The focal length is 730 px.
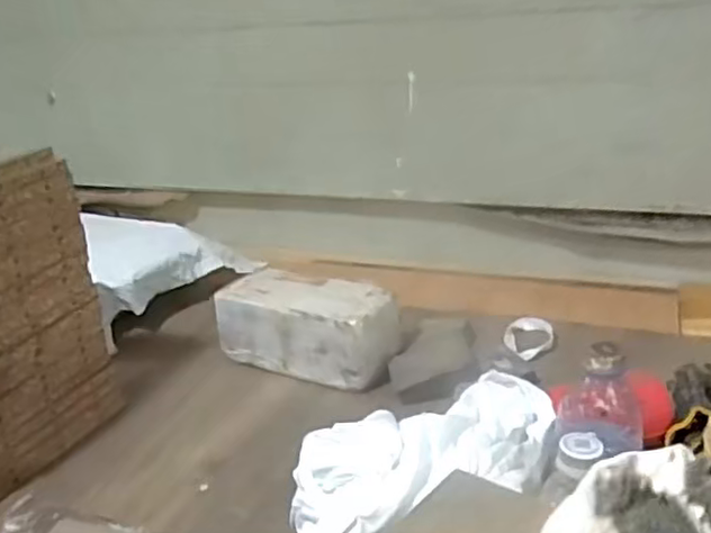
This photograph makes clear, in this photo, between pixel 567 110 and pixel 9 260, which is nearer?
pixel 9 260

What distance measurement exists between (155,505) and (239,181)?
2.526 ft

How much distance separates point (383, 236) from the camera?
1306mm

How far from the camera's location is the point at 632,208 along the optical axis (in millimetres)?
1166

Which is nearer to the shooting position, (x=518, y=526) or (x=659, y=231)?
(x=518, y=526)

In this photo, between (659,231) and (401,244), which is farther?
(401,244)

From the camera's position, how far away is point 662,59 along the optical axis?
1.070 meters

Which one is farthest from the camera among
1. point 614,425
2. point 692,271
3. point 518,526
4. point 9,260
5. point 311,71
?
point 311,71

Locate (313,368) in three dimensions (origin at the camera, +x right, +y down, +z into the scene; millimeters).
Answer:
(-53, 127, 905)

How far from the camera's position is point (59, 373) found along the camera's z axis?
0.794 meters

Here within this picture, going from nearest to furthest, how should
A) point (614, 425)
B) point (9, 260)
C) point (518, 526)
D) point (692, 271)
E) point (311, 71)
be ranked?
point (518, 526) → point (614, 425) → point (9, 260) → point (692, 271) → point (311, 71)

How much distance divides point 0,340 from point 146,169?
2.447 ft

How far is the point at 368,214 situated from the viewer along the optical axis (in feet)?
4.276

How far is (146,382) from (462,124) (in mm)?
654

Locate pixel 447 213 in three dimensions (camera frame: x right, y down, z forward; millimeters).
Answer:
(158, -92, 1262)

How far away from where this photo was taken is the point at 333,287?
3.091 ft

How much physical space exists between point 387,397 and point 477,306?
0.259m

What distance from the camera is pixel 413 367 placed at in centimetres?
87.5

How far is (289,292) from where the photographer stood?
0.927 metres

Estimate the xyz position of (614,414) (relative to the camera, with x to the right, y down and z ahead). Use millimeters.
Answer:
(200, 115, 570)

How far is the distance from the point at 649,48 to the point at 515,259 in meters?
0.383

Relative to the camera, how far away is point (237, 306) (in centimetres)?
91.9

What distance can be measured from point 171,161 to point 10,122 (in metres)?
0.414
